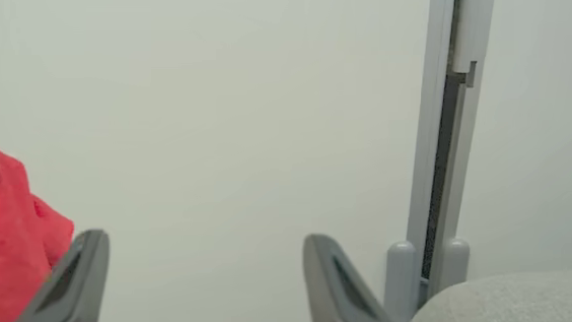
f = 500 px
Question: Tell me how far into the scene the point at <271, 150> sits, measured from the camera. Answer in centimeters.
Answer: Depth: 71.5 centimeters.

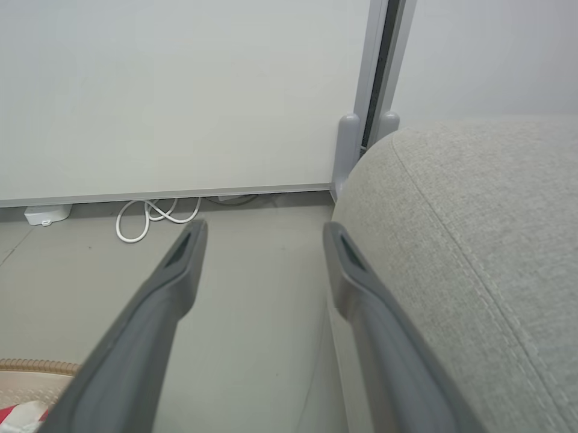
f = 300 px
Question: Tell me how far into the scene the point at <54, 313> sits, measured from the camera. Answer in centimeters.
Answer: Depth: 49.4 centimeters.

